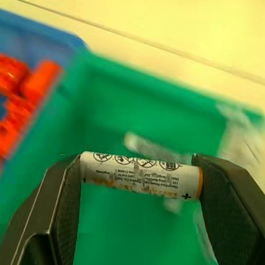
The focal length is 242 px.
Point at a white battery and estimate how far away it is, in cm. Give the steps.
Position in the image: (140, 175)
Edge pixels: (137, 192), (142, 159)
Apparent size = sqrt((142 - 137)^2 + (192 - 159)^2) = 33 px
Physical size ≈ 1.3 cm
Depth = focal length * physical size / apparent size = 242 * 1.3 / 33 = 9.5 cm
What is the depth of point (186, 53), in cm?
26.1
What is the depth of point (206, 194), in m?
0.086
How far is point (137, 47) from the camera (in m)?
0.263
